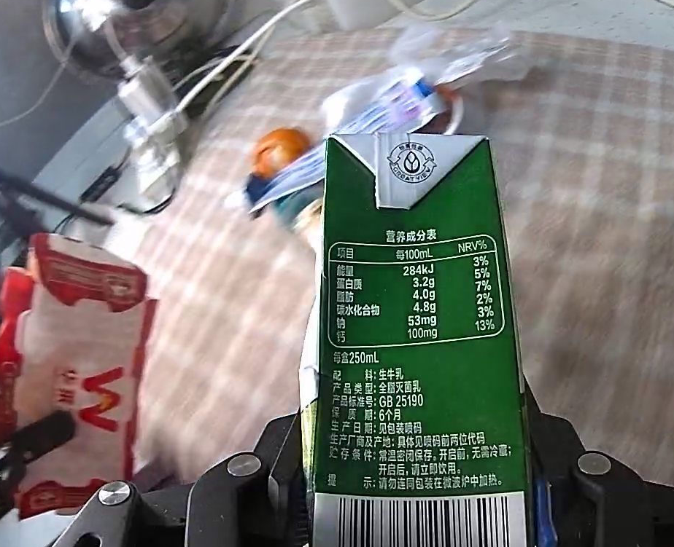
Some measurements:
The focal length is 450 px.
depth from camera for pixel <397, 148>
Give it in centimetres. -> 10.6
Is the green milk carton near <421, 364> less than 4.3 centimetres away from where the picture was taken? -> Nope
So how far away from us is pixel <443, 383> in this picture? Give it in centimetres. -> 8.4
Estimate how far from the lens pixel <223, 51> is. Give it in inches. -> 23.0
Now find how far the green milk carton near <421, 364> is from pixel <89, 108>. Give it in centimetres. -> 76.2
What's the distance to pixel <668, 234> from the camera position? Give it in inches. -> 8.2
